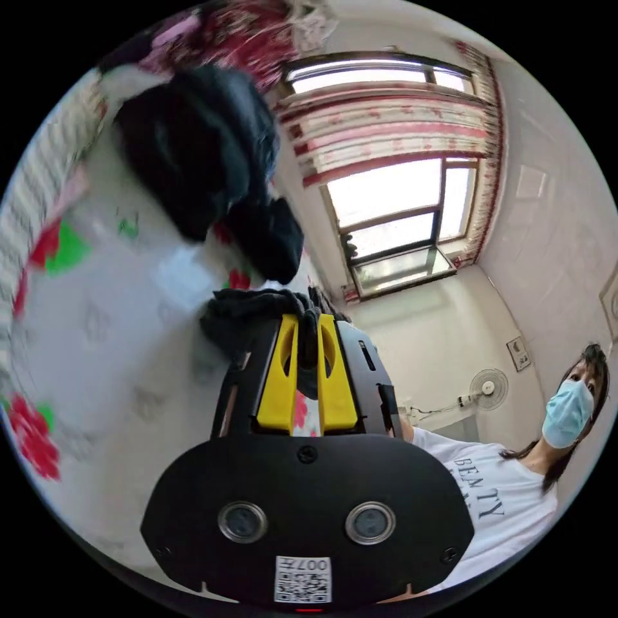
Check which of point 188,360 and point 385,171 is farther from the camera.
My answer is point 385,171.
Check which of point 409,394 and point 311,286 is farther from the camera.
My answer is point 409,394.
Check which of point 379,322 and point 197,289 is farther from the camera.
My answer is point 379,322.
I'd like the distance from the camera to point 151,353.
Around 0.19 m.
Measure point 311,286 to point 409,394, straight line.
Around 1.74 m.
